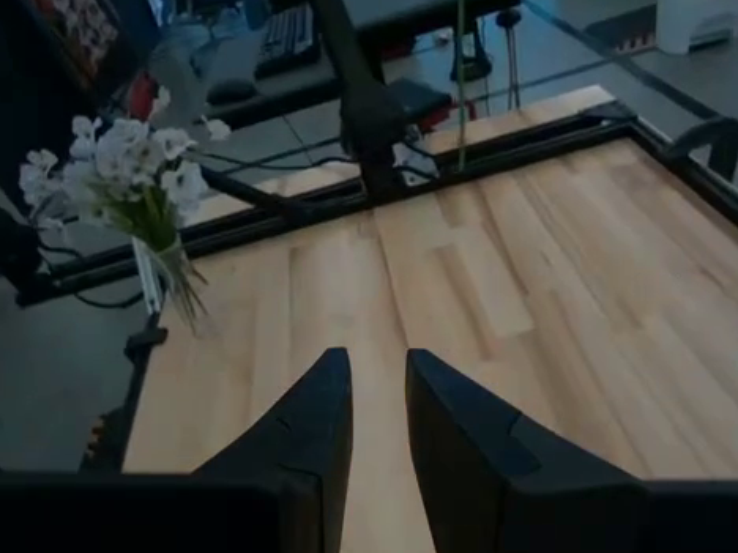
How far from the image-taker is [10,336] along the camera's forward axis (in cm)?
231.4

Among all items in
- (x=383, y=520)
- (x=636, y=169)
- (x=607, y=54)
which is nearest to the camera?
(x=383, y=520)

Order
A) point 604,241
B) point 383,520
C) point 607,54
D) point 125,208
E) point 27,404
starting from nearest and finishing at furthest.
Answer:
point 383,520
point 125,208
point 604,241
point 27,404
point 607,54

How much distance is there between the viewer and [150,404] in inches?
23.65

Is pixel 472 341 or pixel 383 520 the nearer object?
pixel 383 520

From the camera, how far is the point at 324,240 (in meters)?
0.766

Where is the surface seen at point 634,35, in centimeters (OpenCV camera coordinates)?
(147.9, -135.0, 297.0)

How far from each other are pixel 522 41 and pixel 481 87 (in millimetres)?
701

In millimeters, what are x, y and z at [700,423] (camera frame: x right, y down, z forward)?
(278, 124, 447)

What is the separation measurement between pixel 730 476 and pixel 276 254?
0.580m

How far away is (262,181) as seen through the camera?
93.8 cm

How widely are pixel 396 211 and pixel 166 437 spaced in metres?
0.442

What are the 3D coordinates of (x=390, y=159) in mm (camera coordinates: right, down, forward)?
(30, -173, 769)

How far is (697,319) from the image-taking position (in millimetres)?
523

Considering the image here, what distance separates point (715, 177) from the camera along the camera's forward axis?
0.647 m

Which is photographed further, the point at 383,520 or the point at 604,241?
the point at 604,241

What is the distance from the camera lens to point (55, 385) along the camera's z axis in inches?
77.91

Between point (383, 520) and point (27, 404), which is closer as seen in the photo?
point (383, 520)

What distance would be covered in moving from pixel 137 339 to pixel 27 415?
1640mm

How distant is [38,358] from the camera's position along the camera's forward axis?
7.017ft

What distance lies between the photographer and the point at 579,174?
2.432 ft

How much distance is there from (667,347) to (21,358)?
2.493 metres

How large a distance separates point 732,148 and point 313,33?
896mm
